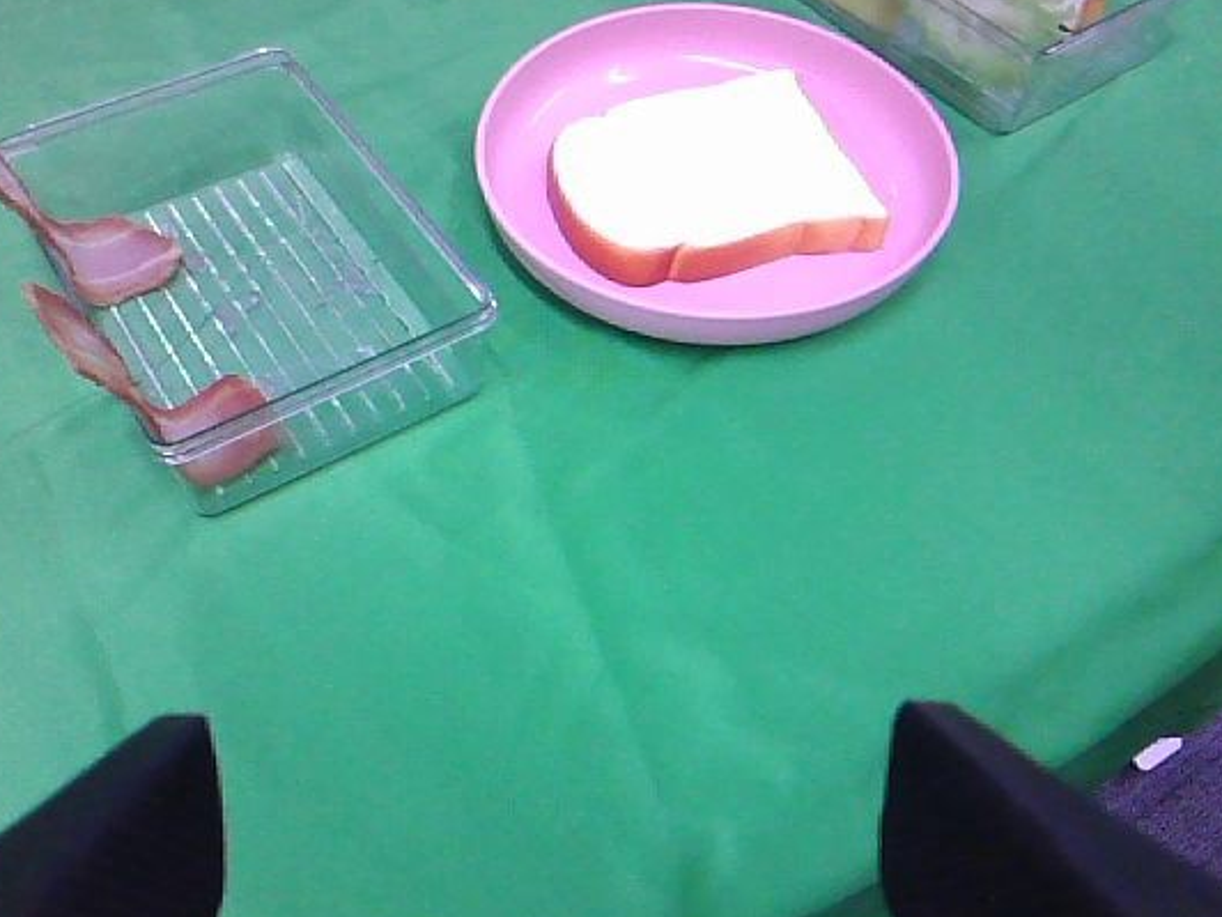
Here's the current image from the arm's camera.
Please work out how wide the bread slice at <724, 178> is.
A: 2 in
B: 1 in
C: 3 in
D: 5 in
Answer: D
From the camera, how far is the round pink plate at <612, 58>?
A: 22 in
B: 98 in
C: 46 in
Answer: A
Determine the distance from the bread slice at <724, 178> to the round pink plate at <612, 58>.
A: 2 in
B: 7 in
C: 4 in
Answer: C
